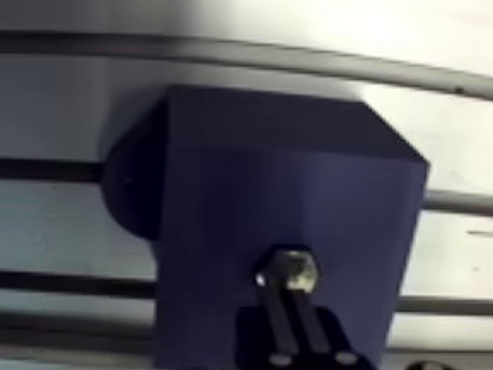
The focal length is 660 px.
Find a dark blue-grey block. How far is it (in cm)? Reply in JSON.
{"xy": [292, 173], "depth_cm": 17.7}
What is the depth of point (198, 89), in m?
0.23
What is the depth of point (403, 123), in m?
0.24
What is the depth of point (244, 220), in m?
0.18
